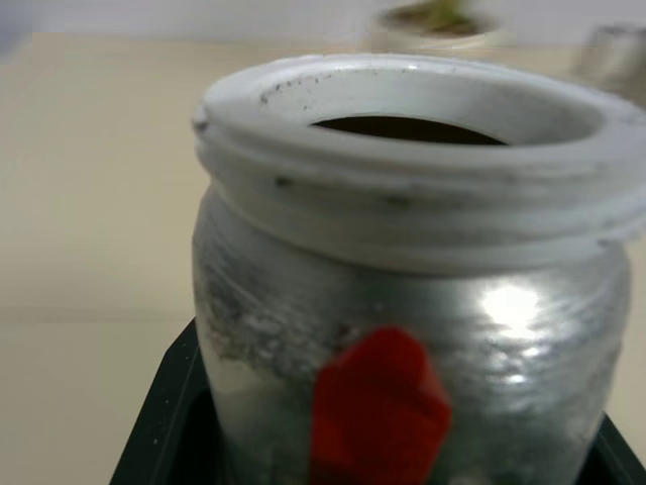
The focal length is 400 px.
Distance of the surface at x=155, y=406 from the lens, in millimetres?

61mm

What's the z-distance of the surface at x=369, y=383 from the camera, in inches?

3.2in

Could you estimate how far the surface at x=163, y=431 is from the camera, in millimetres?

57mm

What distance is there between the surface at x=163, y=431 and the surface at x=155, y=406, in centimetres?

0.5cm

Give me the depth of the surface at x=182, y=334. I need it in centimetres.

8.5cm

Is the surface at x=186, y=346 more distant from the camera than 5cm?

yes

